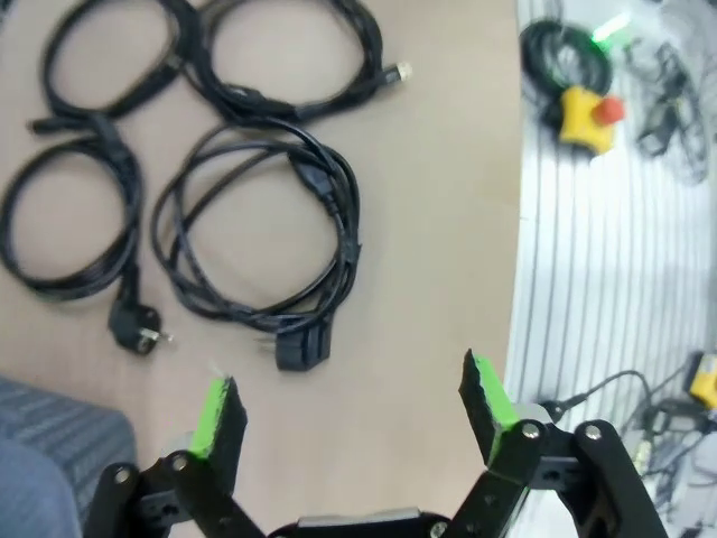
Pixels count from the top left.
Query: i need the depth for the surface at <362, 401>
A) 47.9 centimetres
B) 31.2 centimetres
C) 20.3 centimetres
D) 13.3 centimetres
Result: B
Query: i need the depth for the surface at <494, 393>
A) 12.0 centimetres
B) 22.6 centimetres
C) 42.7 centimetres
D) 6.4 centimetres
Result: A
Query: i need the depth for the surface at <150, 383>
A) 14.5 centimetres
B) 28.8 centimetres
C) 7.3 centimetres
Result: B
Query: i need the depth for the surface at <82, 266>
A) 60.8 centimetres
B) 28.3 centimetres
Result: B
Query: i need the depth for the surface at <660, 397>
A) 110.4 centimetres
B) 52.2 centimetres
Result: B
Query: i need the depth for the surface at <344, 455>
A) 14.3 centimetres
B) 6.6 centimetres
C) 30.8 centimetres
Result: C
